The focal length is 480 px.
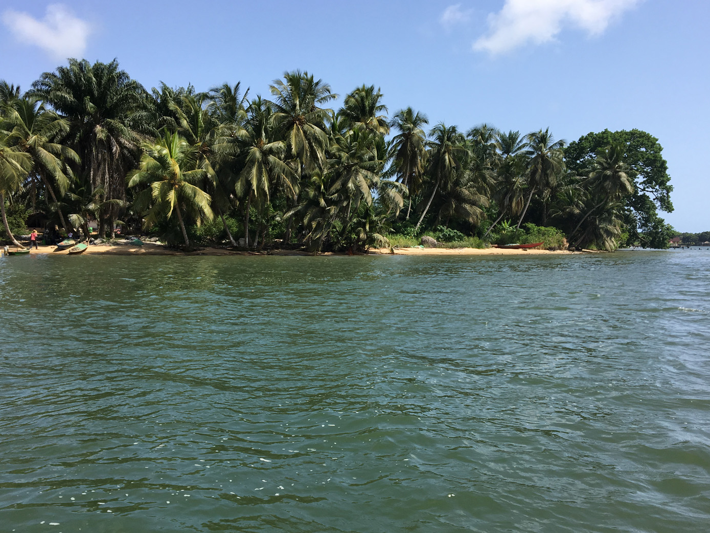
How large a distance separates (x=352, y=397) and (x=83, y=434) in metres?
2.87

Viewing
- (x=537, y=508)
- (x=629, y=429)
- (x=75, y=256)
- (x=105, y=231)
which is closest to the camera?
(x=537, y=508)

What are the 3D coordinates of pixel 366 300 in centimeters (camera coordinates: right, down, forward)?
(33, 96, 1352)

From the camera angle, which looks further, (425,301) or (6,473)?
(425,301)

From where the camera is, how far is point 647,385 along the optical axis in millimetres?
6352

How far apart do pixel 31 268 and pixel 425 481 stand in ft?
76.8

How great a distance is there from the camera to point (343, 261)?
2976cm

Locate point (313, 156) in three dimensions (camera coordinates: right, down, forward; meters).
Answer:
(-3.09, -8.10, 35.14)

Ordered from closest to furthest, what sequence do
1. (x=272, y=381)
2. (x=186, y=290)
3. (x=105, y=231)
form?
(x=272, y=381) < (x=186, y=290) < (x=105, y=231)

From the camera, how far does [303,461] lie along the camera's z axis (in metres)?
4.17

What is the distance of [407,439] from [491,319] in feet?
22.7

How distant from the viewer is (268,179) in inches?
1317

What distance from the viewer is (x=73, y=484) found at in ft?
12.4

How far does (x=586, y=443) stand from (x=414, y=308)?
7.92 m

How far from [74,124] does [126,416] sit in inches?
1491

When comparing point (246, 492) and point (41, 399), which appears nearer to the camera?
point (246, 492)

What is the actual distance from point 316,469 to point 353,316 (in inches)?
278

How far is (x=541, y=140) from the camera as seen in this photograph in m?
49.0

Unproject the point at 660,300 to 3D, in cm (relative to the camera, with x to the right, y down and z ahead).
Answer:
(914, 100, 1438)

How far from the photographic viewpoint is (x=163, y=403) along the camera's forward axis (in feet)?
18.1

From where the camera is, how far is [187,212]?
1325 inches

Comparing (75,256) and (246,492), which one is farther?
(75,256)

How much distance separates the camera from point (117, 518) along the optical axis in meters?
3.34
